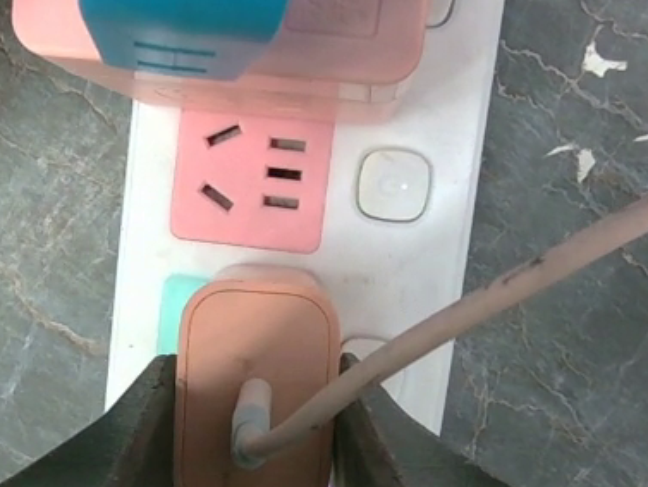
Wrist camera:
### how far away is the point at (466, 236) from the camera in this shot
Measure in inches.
6.6 inches

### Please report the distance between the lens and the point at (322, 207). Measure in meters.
0.165 meters

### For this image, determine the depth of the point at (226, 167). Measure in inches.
6.5 inches

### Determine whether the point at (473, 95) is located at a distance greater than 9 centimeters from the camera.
yep

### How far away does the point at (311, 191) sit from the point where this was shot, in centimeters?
16.5 centimeters

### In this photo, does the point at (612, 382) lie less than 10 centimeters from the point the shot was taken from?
nope

